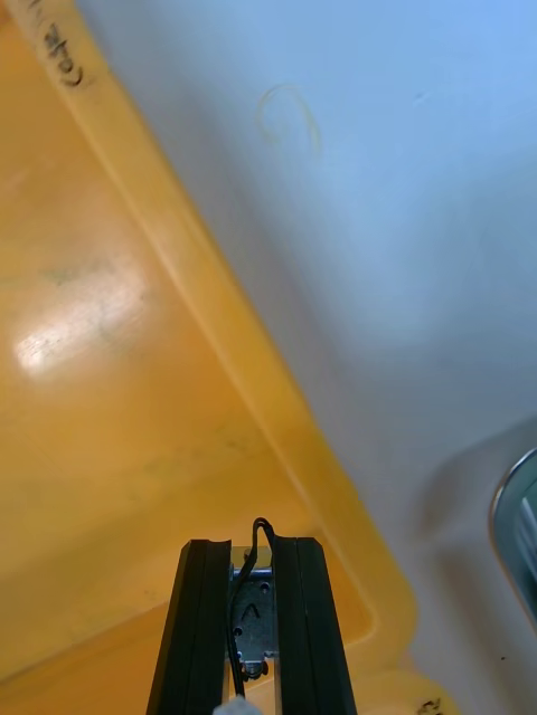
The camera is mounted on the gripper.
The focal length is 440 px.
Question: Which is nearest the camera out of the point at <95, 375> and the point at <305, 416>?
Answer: the point at <305, 416>

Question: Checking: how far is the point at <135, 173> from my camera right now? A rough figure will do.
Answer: 13 cm

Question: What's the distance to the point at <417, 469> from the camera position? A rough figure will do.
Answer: 21 cm

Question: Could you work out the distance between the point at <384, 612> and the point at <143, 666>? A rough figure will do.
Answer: 12 cm

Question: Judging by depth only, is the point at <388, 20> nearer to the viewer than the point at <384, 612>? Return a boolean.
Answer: false

